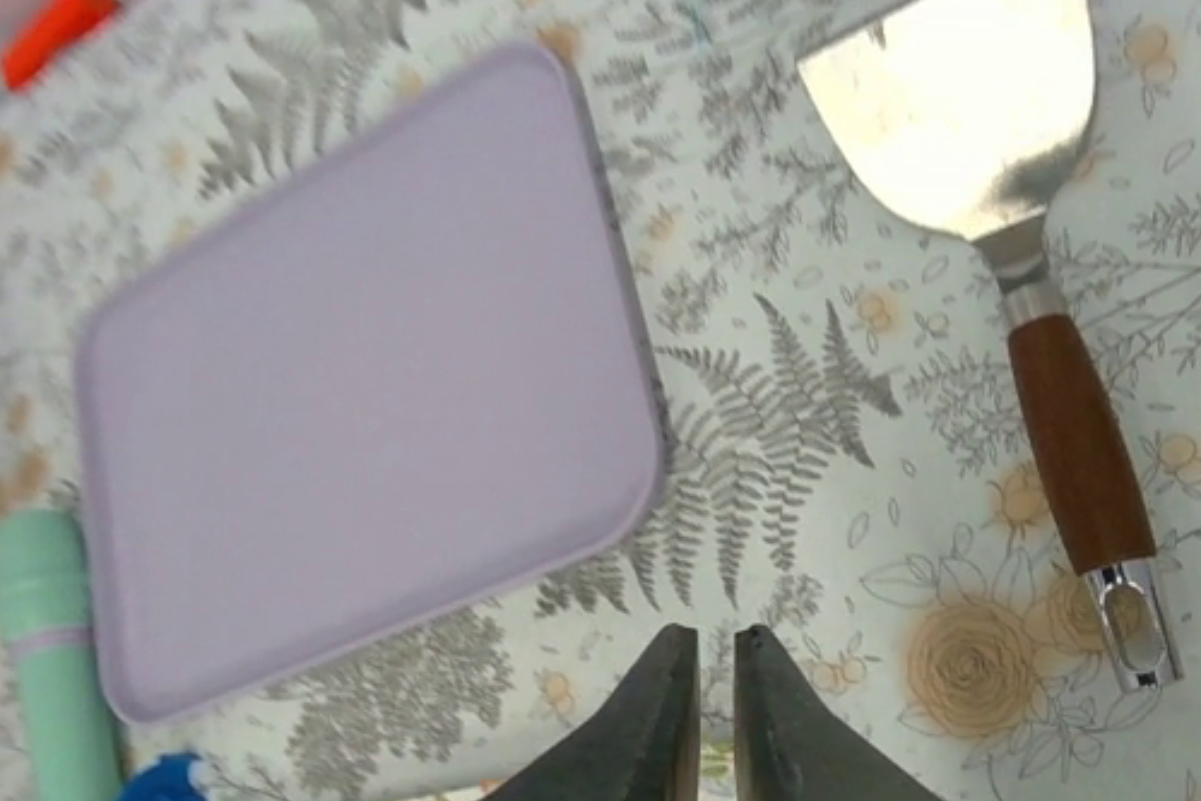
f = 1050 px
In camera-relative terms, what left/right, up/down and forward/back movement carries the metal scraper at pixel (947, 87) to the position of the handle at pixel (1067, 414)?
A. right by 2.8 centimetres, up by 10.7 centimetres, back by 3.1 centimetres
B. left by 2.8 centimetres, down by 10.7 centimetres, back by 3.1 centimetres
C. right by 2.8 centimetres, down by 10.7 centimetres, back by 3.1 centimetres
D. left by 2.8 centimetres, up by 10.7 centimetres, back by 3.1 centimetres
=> C
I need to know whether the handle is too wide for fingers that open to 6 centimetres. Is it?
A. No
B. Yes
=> A
